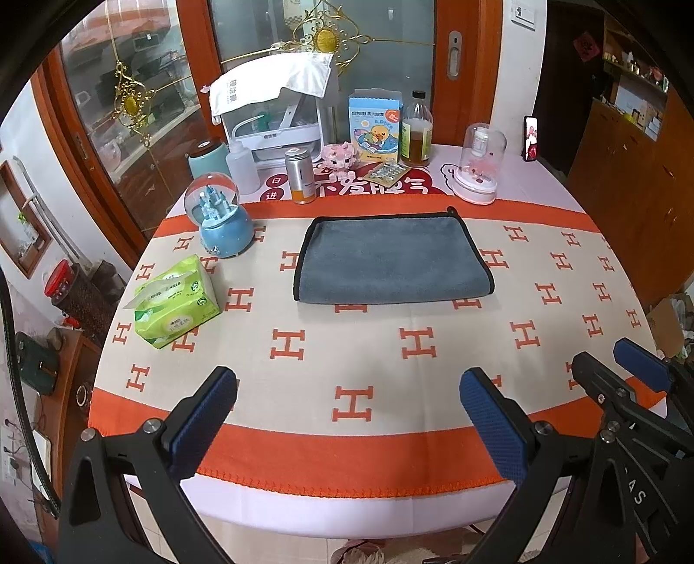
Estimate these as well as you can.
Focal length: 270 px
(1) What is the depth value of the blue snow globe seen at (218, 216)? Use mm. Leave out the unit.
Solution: 402
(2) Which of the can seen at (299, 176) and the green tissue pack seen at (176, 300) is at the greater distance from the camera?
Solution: can
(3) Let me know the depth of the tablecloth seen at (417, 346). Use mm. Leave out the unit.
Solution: 338
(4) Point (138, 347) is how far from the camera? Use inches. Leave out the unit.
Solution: 14.0
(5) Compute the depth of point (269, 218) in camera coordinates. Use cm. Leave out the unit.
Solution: 50.9
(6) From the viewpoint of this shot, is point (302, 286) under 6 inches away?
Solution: No.
